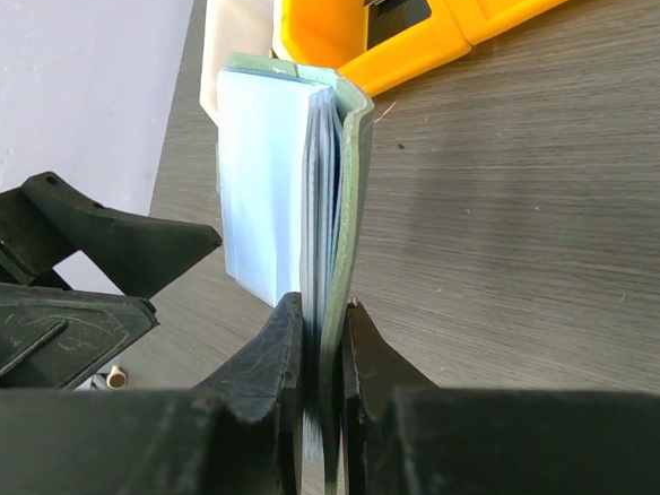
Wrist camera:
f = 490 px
Which is closer to the camera if you compare the surface at (547, 272) and the surface at (426, 353)? the surface at (547, 272)
Camera distance of the surface at (58, 28)? approximately 65.5 cm
How far does the surface at (344, 53) lie from the point of view of this shot? approximately 37.8 cm
Based on this photo, what's the distance between the surface at (426, 353) and the surface at (344, 53)? approximately 23.2 cm
Does the camera see the surface at (400, 174) from a shorter distance than the surface at (624, 92)? no
Report the depth value at the surface at (652, 70). approximately 24.0 cm
